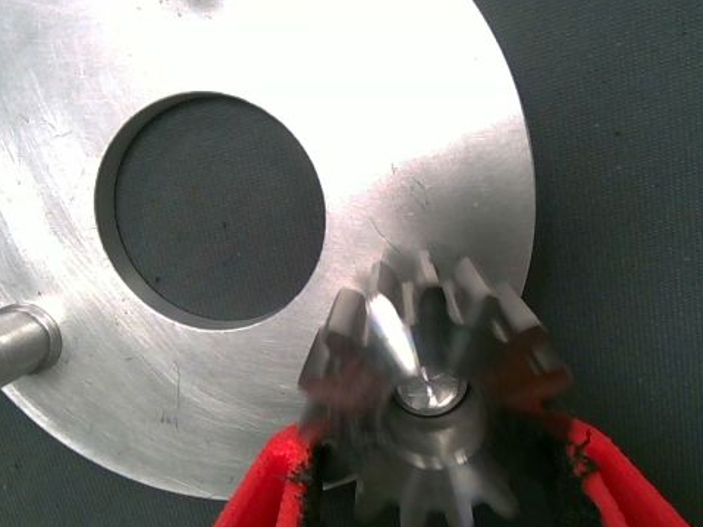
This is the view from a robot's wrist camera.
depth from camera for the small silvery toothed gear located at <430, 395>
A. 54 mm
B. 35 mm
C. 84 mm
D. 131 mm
C
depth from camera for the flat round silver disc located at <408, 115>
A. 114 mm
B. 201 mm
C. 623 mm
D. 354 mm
A
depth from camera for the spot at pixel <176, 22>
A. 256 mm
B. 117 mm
B
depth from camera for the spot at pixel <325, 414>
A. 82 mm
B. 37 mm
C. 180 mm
A
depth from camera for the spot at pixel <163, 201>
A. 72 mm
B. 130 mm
B
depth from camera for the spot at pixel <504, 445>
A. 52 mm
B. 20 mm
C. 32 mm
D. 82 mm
D
